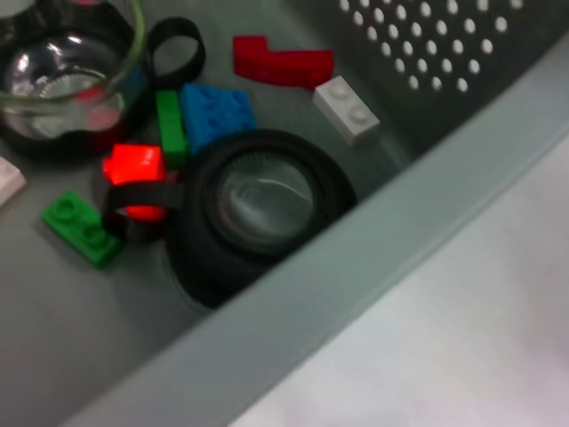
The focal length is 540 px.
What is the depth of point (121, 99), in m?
0.224
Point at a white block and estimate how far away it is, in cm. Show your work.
Position in the image: (340, 104)
Endpoints: (324, 85), (366, 134)
Size in pixels = sqrt((366 - 324)^2 + (134 - 85)^2) = 65 px
Actual size: about 3.2 cm
Distance from the camera = focal length * actual size / size in pixels = 540 * 3.2 / 65 = 26.6 cm
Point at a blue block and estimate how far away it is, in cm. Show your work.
Position in the image: (216, 113)
Endpoints: (183, 120), (249, 104)
Size in pixels = sqrt((249 - 183)^2 + (120 - 104)^2) = 68 px
Actual size: about 3.2 cm
Distance from the camera = focal length * actual size / size in pixels = 540 * 3.2 / 68 = 25.4 cm
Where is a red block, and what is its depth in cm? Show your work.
Position in the image: (305, 68)
Endpoints: (234, 53), (332, 74)
Size in pixels = sqrt((332 - 234)^2 + (74 - 53)^2) = 100 px
Actual size: about 5.0 cm
Distance from the camera = focal length * actual size / size in pixels = 540 * 5.0 / 100 = 27.0 cm
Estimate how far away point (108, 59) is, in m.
0.257
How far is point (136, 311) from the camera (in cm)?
22.1
